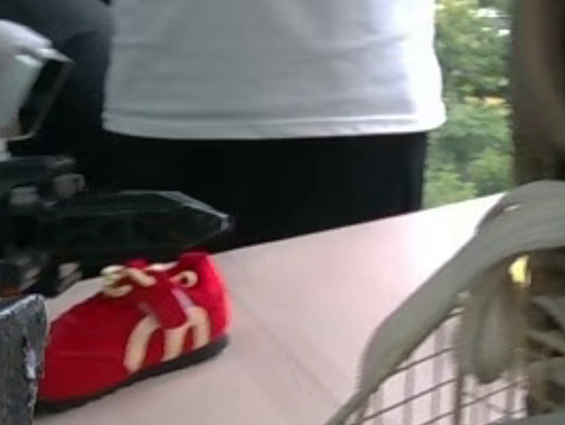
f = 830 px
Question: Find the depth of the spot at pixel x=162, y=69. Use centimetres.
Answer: 84.7

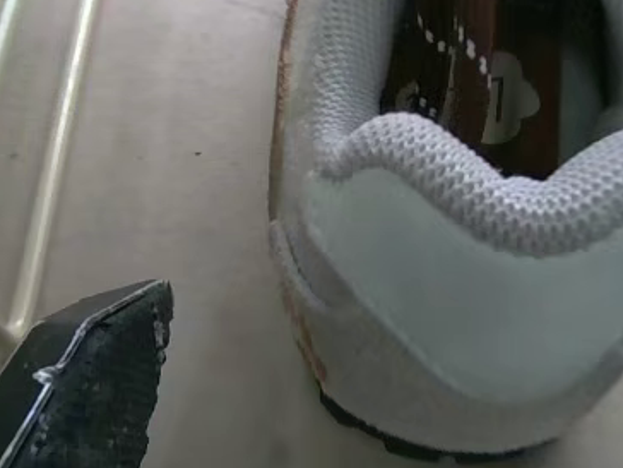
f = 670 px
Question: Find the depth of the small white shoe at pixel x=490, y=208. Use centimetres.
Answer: 6.8

